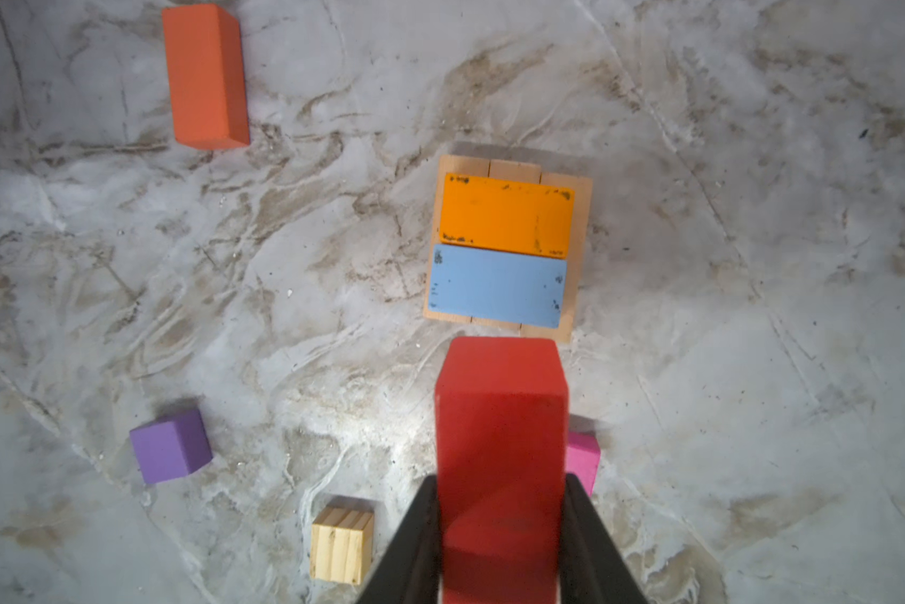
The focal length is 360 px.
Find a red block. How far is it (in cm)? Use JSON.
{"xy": [501, 415], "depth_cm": 7.7}
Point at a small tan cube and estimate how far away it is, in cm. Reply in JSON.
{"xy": [341, 546], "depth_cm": 19.4}
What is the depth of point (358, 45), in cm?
18.6
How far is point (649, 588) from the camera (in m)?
0.199
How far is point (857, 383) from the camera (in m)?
0.182
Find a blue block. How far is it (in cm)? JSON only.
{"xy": [495, 285], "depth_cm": 15.9}
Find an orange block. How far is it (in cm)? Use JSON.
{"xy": [506, 212], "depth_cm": 15.8}
